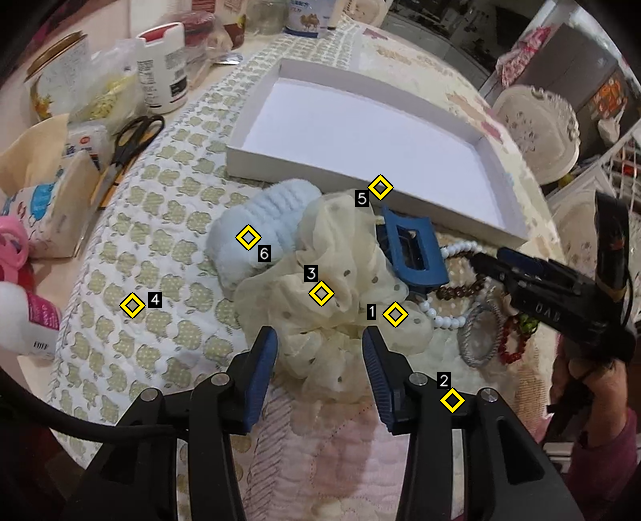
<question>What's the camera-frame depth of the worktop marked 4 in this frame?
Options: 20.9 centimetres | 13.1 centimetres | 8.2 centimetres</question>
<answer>13.1 centimetres</answer>
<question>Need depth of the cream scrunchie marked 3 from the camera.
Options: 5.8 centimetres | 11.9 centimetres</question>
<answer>11.9 centimetres</answer>
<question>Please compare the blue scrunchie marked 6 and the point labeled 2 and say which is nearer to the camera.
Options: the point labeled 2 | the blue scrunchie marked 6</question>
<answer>the point labeled 2</answer>
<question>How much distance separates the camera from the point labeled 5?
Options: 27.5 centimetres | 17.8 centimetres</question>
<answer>17.8 centimetres</answer>
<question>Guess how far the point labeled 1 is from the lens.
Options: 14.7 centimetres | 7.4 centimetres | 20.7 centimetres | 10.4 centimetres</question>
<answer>14.7 centimetres</answer>
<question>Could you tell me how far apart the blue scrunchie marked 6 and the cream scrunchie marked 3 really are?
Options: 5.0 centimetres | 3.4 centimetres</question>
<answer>5.0 centimetres</answer>
